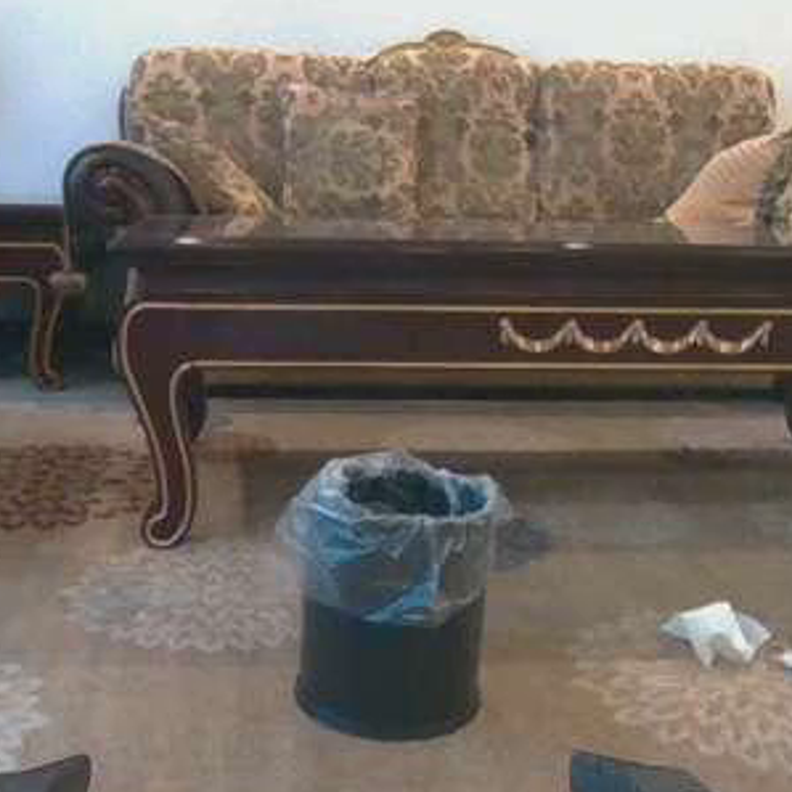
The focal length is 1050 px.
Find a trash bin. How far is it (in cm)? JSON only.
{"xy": [390, 533], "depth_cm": 110.2}
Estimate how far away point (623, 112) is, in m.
3.246
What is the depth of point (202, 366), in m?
1.682
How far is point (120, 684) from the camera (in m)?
1.307
